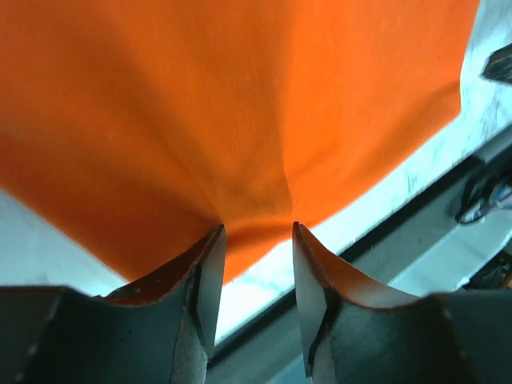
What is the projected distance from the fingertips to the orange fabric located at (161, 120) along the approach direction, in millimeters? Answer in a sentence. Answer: In the gripper's forward direction, the gap from the tips to the orange fabric located at (161, 120) measures 8 mm.
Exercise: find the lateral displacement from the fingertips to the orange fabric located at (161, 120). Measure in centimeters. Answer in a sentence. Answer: Lining my fingers up with the orange fabric located at (161, 120) takes a sideways move of 3.3 cm to the left.
